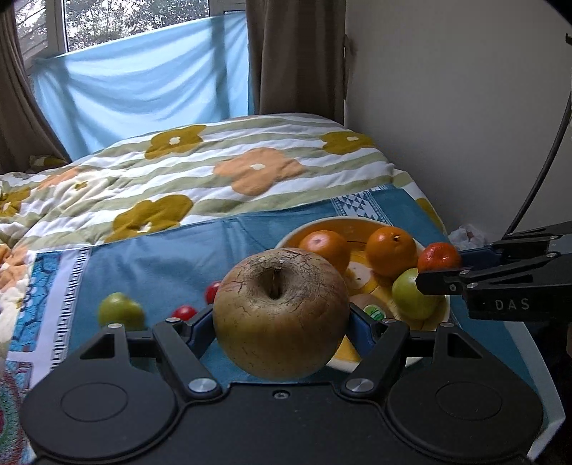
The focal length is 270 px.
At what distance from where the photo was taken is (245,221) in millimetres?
380

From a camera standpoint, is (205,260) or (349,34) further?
(349,34)

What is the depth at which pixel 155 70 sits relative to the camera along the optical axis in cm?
110.2

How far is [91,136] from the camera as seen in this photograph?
3.921 ft

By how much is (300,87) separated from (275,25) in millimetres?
391

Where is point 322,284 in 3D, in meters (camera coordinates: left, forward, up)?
(-0.018, 0.118, -0.016)

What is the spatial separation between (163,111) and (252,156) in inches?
32.62

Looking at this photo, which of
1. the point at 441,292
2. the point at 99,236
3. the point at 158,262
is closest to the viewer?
the point at 441,292

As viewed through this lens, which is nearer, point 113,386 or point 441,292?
point 113,386

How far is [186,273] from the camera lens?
31.6 cm

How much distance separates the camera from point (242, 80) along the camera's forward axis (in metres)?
1.320

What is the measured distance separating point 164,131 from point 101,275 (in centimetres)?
103.3

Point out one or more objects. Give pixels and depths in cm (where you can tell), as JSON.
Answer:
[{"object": "brownish fruit", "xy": [372, 308]}, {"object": "large russet apple", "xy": [281, 315], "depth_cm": 10.8}]

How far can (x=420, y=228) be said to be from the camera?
1.190 feet

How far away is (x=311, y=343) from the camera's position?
4.19 inches

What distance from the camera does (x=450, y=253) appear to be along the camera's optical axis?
0.172 meters

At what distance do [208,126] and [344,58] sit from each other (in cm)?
80.8

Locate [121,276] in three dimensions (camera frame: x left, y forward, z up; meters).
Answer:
(0.214, 0.310, -0.037)
